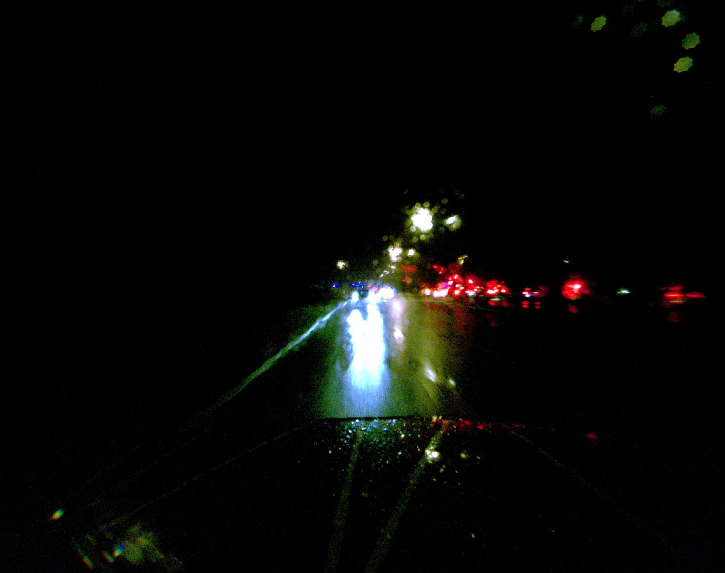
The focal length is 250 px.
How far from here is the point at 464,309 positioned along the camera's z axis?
18.9 m

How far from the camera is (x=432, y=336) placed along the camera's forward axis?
28.7 ft

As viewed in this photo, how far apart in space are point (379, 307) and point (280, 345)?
57.3 feet

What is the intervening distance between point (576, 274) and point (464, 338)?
54474 mm

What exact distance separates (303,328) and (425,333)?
4.62 meters

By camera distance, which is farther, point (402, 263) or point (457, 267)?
point (457, 267)

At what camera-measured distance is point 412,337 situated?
8.72 m

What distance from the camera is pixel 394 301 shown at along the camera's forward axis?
34.0 m

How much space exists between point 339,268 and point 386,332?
52085mm

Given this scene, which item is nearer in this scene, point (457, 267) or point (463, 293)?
point (463, 293)

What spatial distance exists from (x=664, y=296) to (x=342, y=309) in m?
20.7

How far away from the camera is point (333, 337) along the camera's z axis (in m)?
9.09

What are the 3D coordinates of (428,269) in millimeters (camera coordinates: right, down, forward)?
(13297, -4005, 52413)

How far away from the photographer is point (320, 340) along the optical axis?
27.9 feet

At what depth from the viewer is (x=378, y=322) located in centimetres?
1274

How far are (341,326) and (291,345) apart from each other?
4.37m

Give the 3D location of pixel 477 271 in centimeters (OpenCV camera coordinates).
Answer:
(2645, -414, 5923)

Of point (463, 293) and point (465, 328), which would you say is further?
point (463, 293)

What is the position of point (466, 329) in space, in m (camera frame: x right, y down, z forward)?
(4.07, 1.57, 10.07)

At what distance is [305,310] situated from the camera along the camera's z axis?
17780mm

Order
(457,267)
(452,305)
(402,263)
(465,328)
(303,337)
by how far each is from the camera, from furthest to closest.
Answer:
(457,267)
(402,263)
(452,305)
(465,328)
(303,337)

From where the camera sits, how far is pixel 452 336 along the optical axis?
28.5 ft

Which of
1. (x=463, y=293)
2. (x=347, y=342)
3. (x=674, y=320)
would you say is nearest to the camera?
(x=347, y=342)
